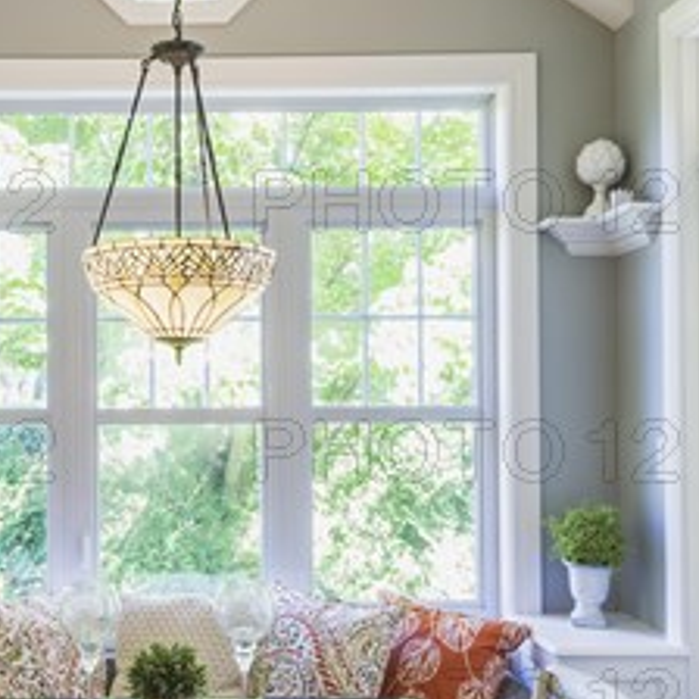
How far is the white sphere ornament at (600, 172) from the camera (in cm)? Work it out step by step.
Opposite edges: (600, 138), (599, 215)
Real size ≈ 23.2 cm
Apparent size = √((600 - 599)² + (215 - 138)²) = 77 px
Focal length ≈ 1310 px
Depth = focal length × real size / apparent size = 1310 × 23.2 / 77 = 394.7 cm
